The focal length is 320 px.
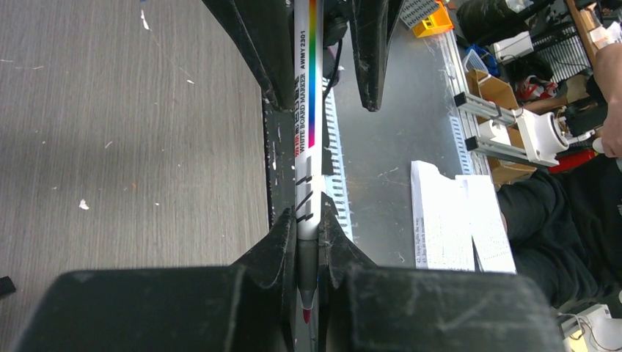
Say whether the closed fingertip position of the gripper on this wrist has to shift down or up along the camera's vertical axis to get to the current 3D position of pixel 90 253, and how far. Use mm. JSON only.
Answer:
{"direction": "down", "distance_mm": 51}

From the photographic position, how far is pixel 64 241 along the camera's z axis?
278mm

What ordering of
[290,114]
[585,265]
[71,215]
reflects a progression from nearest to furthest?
1. [71,215]
2. [290,114]
3. [585,265]

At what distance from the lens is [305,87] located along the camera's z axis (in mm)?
122

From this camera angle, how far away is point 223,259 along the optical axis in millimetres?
352

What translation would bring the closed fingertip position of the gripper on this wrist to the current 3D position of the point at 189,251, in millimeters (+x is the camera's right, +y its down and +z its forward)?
(-126, 59, 185)

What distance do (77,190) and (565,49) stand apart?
4.16m

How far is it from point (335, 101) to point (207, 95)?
0.703ft

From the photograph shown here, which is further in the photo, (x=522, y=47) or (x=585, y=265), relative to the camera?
(x=522, y=47)

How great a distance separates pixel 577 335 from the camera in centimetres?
68.7

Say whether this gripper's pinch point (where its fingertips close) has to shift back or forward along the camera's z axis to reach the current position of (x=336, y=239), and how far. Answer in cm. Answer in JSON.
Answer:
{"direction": "back", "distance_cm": 4.8}

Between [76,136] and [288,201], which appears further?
[288,201]

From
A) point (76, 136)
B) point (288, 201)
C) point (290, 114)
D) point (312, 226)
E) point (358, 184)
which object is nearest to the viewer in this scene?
point (312, 226)

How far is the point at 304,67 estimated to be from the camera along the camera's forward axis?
123 mm

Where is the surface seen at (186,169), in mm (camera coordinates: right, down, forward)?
(-140, -10, 358)

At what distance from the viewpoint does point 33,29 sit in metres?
0.31

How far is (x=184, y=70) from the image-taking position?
39.1 centimetres

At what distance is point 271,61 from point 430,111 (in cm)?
62.9

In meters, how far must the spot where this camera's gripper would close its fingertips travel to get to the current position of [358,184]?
0.36

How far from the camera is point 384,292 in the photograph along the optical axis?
0.03 m

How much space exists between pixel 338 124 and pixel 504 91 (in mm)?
1944

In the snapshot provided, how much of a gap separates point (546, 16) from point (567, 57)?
460 mm

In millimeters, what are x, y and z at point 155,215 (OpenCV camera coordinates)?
(-161, 39, 326)

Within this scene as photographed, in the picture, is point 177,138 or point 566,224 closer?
point 177,138

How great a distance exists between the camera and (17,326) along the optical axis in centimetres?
24.8

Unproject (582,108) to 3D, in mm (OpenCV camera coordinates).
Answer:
(717, -185, 827)

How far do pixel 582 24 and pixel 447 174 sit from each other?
2.44m
